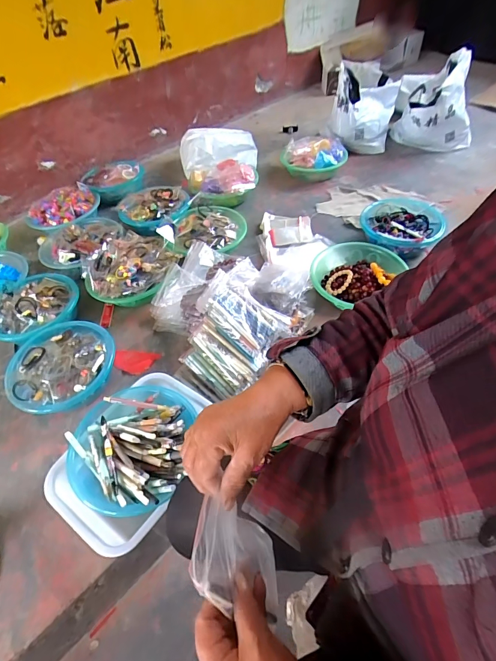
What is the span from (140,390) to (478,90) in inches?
85.91

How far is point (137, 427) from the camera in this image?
629 mm

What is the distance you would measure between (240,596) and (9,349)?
852mm

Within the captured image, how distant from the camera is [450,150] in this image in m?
1.391

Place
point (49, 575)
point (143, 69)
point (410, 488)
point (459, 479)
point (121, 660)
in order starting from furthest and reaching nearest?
point (143, 69) → point (121, 660) → point (49, 575) → point (410, 488) → point (459, 479)

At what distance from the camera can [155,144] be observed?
1.545 meters

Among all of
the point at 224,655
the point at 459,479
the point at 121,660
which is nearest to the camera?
the point at 459,479

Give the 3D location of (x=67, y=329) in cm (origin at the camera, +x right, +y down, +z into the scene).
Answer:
(-41.6, -0.3, 82.1)

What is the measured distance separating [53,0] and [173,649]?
5.753 feet

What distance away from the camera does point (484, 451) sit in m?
0.208

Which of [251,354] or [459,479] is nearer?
[459,479]

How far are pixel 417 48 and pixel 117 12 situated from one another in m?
1.795

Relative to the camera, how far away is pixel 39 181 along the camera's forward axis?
4.352ft

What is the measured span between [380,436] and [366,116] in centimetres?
148.0

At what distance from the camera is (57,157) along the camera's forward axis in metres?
1.327

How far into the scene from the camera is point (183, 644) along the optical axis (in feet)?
2.127

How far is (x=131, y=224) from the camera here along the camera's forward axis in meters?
1.097

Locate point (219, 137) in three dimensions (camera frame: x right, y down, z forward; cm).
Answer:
(-10.8, -73.2, 134.5)

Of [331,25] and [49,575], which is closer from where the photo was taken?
[49,575]

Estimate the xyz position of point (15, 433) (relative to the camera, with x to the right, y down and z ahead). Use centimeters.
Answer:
(-49.3, 21.8, 75.4)

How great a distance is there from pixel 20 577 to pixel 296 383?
0.605 metres

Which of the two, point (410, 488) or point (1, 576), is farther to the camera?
point (1, 576)

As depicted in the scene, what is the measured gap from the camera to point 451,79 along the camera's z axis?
124.1 centimetres
